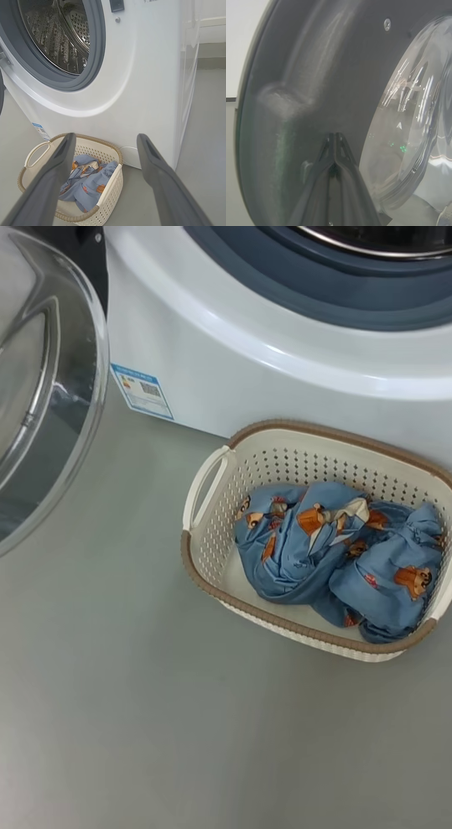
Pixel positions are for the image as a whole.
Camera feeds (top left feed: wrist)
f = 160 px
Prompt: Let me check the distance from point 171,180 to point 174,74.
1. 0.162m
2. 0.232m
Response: 2. 0.232m

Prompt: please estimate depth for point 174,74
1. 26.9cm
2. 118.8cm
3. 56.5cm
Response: 1. 26.9cm

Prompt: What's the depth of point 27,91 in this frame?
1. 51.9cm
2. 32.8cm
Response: 1. 51.9cm

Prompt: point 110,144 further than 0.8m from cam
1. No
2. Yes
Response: 1. No

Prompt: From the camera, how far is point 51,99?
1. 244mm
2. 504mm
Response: 2. 504mm

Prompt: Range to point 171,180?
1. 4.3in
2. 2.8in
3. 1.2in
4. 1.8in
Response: 2. 2.8in

